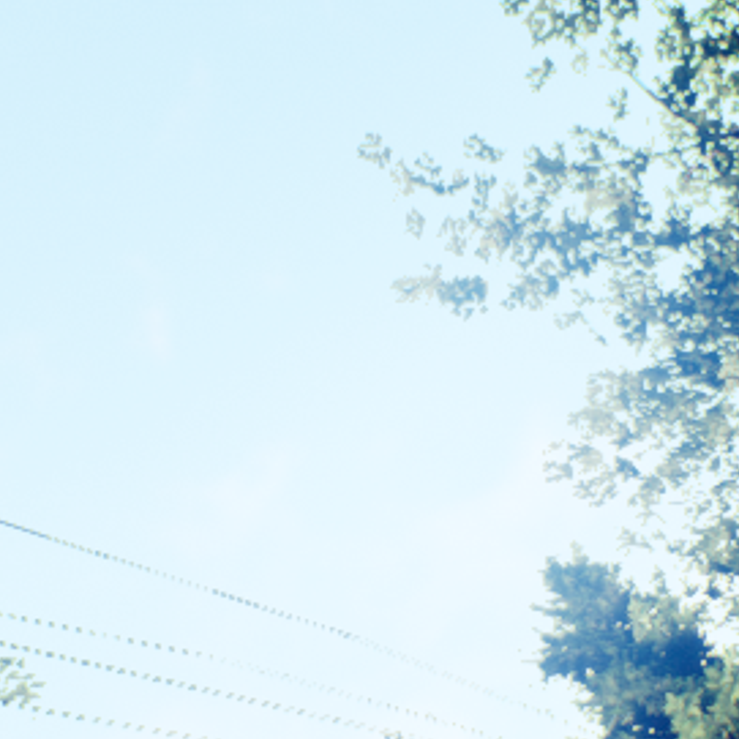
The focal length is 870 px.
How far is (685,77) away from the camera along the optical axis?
17.3m

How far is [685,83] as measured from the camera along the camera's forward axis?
1740cm

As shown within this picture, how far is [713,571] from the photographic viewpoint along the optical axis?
147 ft

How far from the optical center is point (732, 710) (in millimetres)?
20175

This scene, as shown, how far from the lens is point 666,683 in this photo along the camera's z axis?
844 inches

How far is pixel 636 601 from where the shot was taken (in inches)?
928

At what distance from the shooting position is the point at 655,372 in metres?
20.4

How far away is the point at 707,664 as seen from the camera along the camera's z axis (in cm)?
2272

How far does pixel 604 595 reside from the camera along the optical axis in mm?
23770
